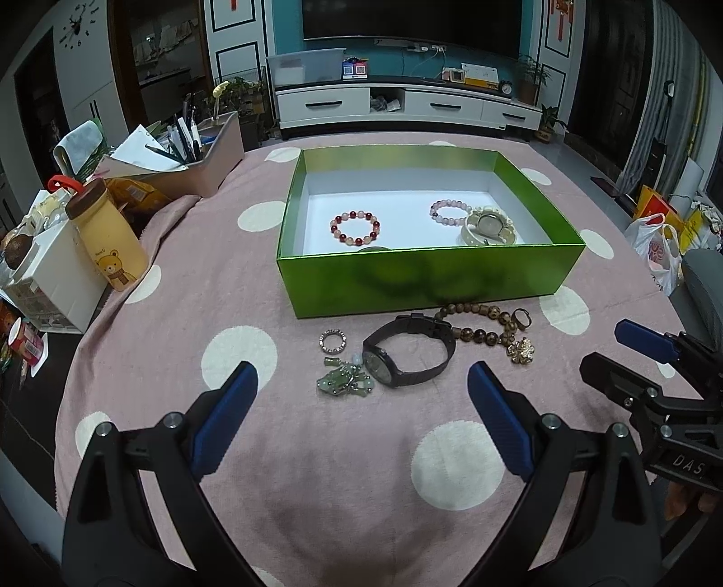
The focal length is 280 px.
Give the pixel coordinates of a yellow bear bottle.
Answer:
(109, 239)

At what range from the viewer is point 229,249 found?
30.4cm

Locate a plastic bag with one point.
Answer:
(655, 253)

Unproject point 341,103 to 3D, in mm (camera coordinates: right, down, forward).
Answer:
(-130, -1180, 1510)

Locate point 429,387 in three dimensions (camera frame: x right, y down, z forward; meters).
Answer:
(0.052, 0.078, 0.198)

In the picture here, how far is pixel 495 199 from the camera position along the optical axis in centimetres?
36.0

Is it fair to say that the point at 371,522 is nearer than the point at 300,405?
Yes

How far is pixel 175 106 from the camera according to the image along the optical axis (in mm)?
2260

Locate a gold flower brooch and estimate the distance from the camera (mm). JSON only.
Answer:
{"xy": [522, 350], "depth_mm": 200}

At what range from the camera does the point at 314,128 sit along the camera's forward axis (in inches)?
65.17

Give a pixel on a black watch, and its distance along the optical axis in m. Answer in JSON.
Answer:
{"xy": [407, 357], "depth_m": 0.216}

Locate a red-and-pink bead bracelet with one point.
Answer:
(356,228)

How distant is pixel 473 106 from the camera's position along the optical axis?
61.83 inches

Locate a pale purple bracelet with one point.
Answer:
[448,210]

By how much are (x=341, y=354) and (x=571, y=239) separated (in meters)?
0.247

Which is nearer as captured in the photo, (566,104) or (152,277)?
(152,277)

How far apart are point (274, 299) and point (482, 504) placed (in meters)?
0.250

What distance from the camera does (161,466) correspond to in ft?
0.146

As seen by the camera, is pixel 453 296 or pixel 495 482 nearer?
pixel 495 482

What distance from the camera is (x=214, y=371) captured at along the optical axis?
20.5cm

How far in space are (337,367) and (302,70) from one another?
6.002ft

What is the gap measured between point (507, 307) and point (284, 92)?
179.6 cm

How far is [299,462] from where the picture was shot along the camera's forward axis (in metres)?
0.162
